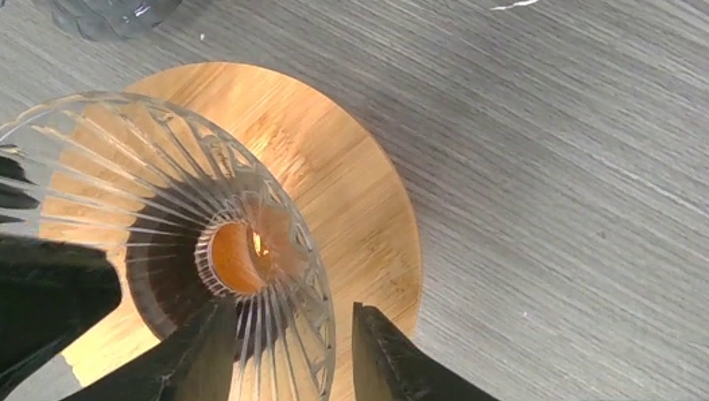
<question>Compute the depth of point (x=194, y=220) in camera coordinates. In cm, please.</question>
<answer>16.8 centimetres</answer>
<question>Tell me how far into the scene point (x=254, y=115) sits, measured from the camera. In cm, please.</question>
<answer>16.2 centimetres</answer>
<question>Can you tell how far point (x=119, y=198) is from the camera? In cm, please.</question>
<answer>15.6 centimetres</answer>
<question>How far is point (x=194, y=220) to point (x=675, y=322)? In cm, please.</question>
<answer>23.1 centimetres</answer>
<question>How far does point (x=379, y=41) lie from the point of view of this shot? In cm, please.</question>
<answer>29.7 centimetres</answer>
<question>Quick one: depth of point (x=675, y=322)? In cm, please.</question>
<answer>27.9 centimetres</answer>
<question>i need the depth for point (x=678, y=106)
In cm, please.</question>
<answer>27.6 centimetres</answer>
<question>How far does point (x=518, y=194) lie from the point of view of this shot? In cm, please.</question>
<answer>28.9 centimetres</answer>
